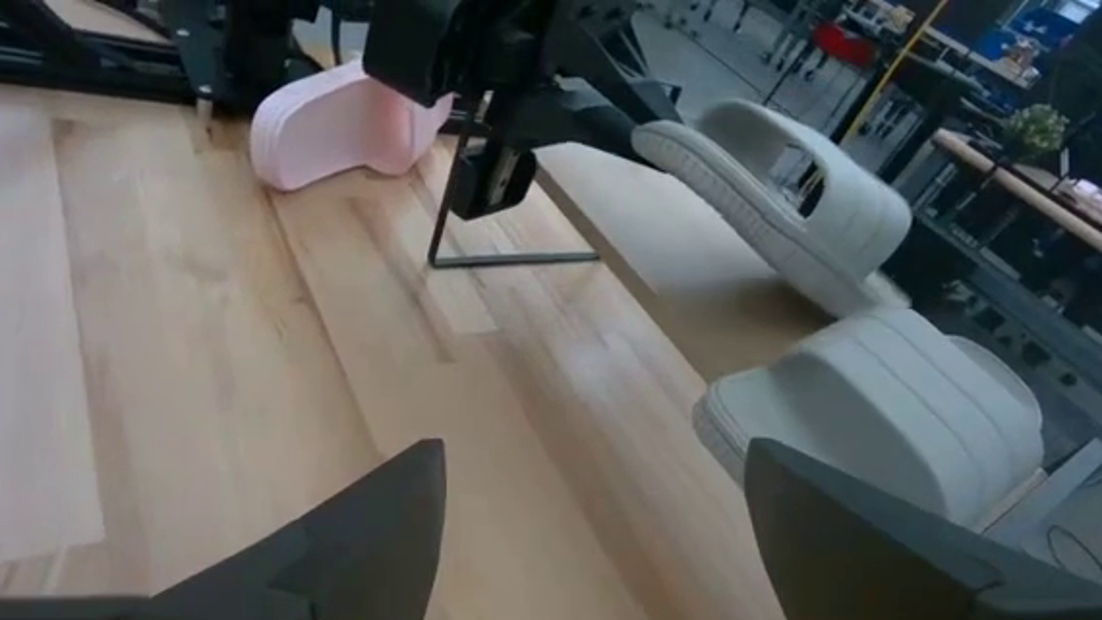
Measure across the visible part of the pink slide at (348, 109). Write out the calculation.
Physical span ≈ 8.7 cm
Endpoints: (342, 66), (356, 165)
Apparent span = √((356 - 342)² + (165 - 66)²) = 100 px
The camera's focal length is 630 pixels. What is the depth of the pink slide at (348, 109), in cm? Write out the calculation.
Depth = focal length · physical span / apparent span = 630 · 8.7 / 100 = 54.8 cm
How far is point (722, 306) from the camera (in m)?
0.34
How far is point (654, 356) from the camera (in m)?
0.56
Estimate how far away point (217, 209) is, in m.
0.47
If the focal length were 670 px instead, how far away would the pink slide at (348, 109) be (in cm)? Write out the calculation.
Depth = focal length · physical span / apparent span = 670 · 8.7 / 100 = 58.3 cm
